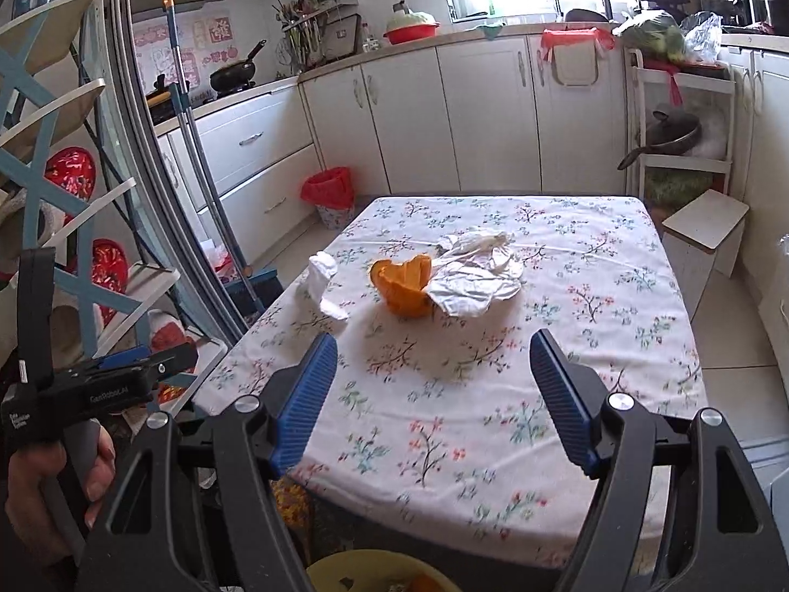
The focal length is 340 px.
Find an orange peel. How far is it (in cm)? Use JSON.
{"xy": [406, 286], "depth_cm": 32.7}
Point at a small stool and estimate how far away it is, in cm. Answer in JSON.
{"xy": [706, 226], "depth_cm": 64.8}
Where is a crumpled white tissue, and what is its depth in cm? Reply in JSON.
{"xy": [324, 280], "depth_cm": 34.2}
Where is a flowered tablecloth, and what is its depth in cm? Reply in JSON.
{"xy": [488, 378], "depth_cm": 27.2}
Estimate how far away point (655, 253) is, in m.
0.356
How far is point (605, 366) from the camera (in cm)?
25.0
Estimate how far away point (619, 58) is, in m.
0.929
